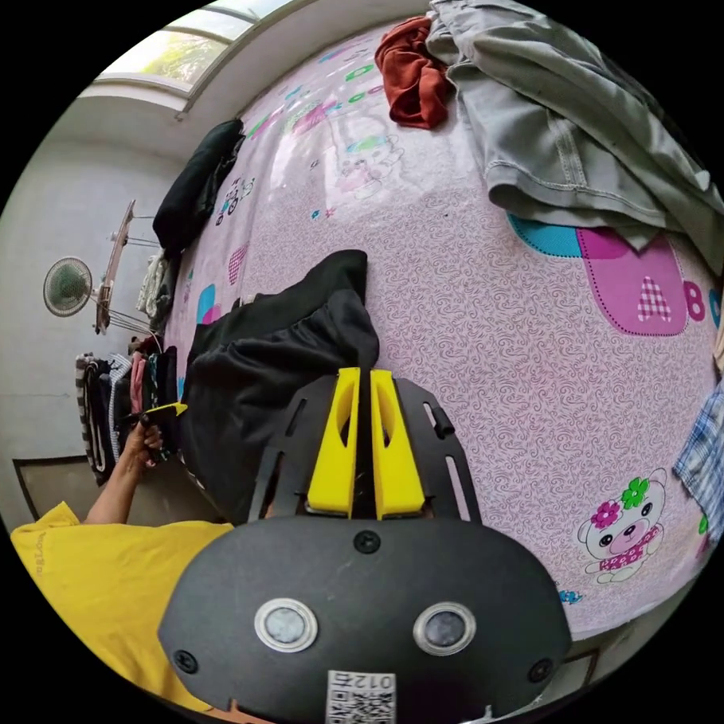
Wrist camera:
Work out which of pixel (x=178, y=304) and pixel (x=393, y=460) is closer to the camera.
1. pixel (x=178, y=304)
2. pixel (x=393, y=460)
2
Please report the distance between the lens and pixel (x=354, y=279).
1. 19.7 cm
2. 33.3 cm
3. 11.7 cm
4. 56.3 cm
1
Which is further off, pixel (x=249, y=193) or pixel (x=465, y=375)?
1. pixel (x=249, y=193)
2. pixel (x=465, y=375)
1
